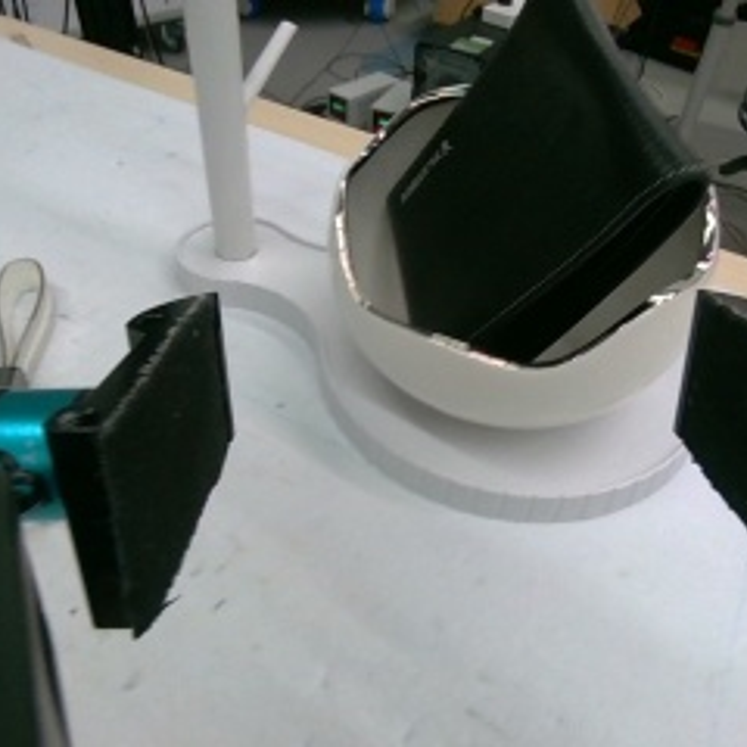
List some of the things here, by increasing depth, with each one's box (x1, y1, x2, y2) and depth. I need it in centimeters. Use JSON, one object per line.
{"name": "white bowl", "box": [330, 90, 719, 430], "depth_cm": 19.6}
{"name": "black leather wallet", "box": [389, 0, 710, 364], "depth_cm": 20.5}
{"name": "white stand", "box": [181, 0, 685, 523], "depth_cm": 24.4}

